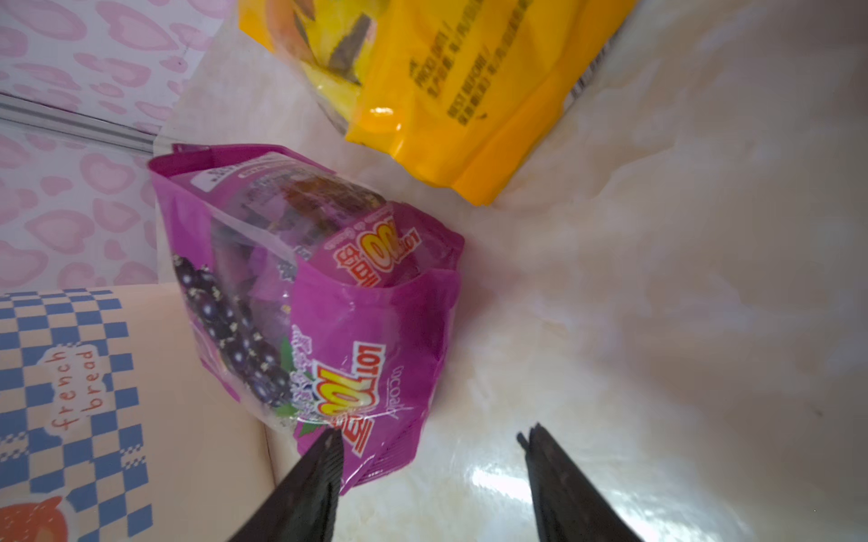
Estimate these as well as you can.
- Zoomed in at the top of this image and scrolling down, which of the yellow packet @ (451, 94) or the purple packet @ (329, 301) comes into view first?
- The yellow packet.
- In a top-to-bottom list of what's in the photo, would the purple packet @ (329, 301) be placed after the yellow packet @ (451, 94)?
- Yes.
